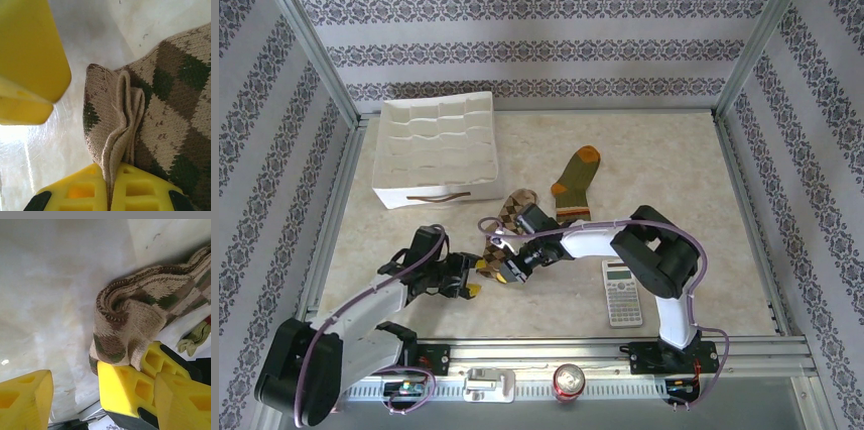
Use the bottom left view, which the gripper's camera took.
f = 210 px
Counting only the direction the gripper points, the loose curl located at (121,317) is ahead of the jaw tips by 0.8 cm.
